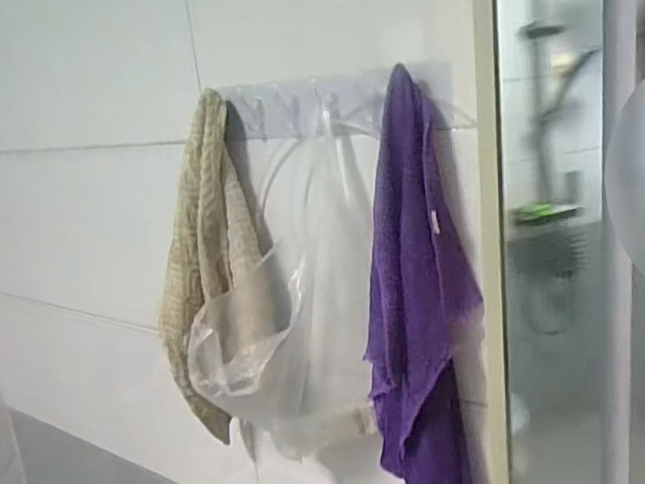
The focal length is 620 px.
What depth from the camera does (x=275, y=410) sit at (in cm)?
70.2

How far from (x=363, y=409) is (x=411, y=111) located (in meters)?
0.361

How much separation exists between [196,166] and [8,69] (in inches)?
29.27

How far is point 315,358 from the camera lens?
78.9cm

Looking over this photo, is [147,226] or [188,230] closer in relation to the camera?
[188,230]

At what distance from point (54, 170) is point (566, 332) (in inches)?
75.63

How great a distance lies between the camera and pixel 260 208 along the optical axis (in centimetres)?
77.4

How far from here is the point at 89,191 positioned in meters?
1.505

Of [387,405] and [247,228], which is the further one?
[247,228]

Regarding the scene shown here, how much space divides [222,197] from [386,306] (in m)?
0.264

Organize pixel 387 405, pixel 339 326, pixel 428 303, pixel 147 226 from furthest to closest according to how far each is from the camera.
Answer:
pixel 147 226 → pixel 339 326 → pixel 387 405 → pixel 428 303

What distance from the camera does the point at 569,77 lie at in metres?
2.238

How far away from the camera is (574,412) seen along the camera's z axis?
240.0 cm

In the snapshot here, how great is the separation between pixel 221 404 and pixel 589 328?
210.3 centimetres

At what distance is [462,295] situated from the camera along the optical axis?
63.0 centimetres

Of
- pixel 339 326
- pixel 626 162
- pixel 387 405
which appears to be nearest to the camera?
pixel 387 405

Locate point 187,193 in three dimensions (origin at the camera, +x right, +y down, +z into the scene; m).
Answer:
(-0.165, -0.060, 0.757)

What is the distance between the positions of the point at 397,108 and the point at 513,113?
1.764 metres

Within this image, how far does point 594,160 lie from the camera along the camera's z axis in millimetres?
2351

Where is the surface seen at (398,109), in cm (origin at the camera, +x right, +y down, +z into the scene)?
(7.3, -12.8, 59.4)

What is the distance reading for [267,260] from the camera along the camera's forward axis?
749 millimetres

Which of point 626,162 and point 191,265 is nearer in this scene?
point 191,265

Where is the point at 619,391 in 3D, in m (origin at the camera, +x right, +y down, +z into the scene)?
(0.214, 0.107, 0.445)
